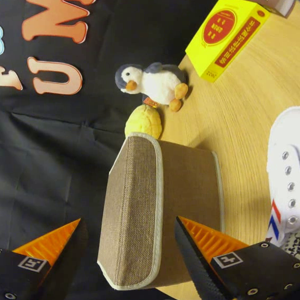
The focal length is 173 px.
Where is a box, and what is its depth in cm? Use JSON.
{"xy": [149, 206], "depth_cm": 21.4}
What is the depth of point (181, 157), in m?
0.28
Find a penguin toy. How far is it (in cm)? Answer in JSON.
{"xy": [154, 82], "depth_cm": 46.7}
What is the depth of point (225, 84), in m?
0.31
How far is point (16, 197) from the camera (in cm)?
94.5
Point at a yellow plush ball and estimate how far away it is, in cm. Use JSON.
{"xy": [144, 121], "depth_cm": 57.3}
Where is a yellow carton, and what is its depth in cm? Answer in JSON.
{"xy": [225, 37], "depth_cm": 24.2}
